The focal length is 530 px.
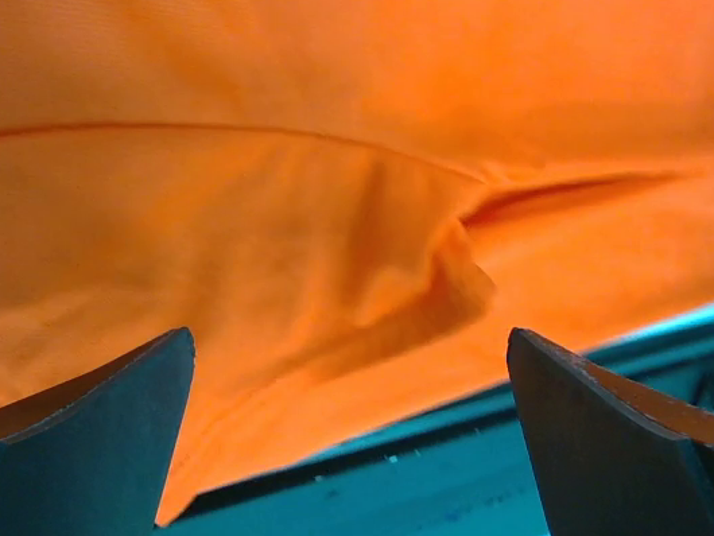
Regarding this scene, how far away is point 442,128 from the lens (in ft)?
0.61

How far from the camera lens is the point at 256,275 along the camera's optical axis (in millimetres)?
179

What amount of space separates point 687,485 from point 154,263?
145 mm

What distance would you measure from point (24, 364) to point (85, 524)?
0.288 feet

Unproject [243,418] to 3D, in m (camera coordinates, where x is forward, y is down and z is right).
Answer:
(0.200, 0.057, -0.043)

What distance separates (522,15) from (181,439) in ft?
0.62

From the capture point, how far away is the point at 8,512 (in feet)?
0.23

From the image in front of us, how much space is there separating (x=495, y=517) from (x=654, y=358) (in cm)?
14.0

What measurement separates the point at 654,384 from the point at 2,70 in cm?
37.2

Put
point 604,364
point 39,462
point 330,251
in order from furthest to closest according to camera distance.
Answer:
1. point 604,364
2. point 330,251
3. point 39,462

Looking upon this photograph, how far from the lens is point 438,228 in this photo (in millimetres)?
197

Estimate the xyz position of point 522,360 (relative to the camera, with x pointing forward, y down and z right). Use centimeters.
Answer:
(13.8, 2.4, 4.3)

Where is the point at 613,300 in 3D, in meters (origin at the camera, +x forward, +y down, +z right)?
(0.273, 0.017, 0.132)

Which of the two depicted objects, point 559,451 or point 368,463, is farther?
point 368,463

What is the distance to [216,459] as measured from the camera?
8.00 inches

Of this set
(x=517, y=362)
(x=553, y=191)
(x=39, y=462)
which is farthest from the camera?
(x=553, y=191)

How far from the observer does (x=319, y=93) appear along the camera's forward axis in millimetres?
163

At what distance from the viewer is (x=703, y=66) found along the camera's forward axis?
22.5cm

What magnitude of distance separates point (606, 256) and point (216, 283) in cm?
18.4

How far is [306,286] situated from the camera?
18.9cm

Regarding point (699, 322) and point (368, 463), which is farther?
point (699, 322)

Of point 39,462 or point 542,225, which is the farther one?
point 542,225

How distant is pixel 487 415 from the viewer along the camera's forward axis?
280mm
